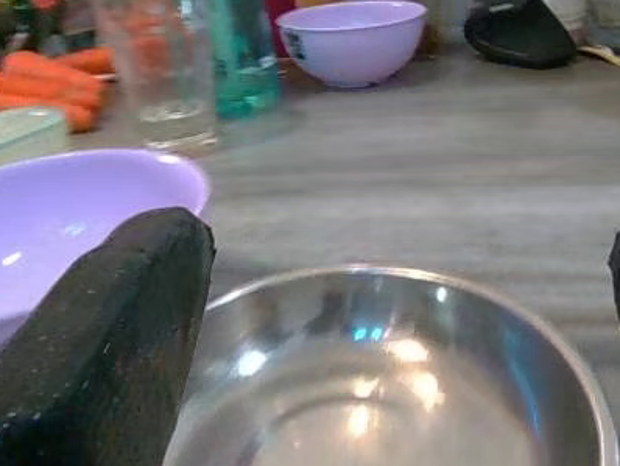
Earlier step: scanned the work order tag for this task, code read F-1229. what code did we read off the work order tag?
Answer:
The work order tag code was F-1229.
Camera-to-point x=371, y=83 range? A rough figure will do.
Answer:
0.55 meters
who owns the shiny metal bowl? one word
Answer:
Unknown
Can you tell me which is farther away, the dish seen at x=365, y=423 or point x=162, y=429?
Answer:
The dish seen at x=365, y=423
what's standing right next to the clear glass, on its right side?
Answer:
A teal see-through glass or bottle is right next to it.
Estimate the camera's range to point x=583, y=212. A rough figure will do.
Answer:
0.31 meters
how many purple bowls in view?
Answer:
two purple bowls
Camera-to-point x=412, y=116 range? A rough figure will do.
Answer:
0.47 meters
